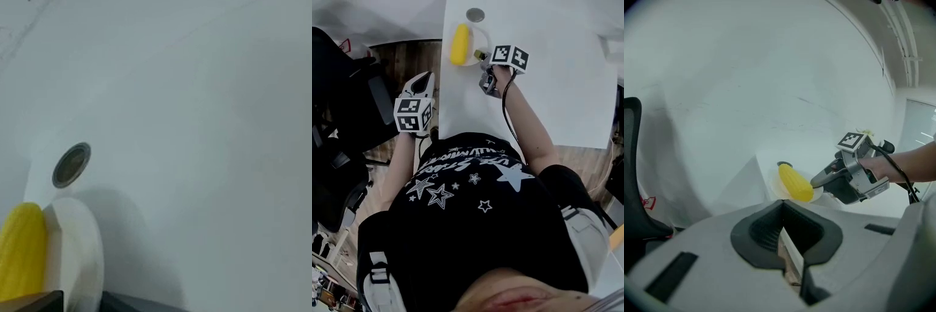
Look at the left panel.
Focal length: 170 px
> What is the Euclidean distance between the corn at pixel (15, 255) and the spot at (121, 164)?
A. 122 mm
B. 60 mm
A
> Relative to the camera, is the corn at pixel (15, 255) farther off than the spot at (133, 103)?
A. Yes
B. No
B
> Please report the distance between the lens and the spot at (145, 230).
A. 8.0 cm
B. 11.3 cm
B
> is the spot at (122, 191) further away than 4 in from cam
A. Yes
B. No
A
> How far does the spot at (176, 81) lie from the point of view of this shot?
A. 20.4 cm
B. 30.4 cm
A
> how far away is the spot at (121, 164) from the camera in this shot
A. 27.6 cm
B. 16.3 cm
B
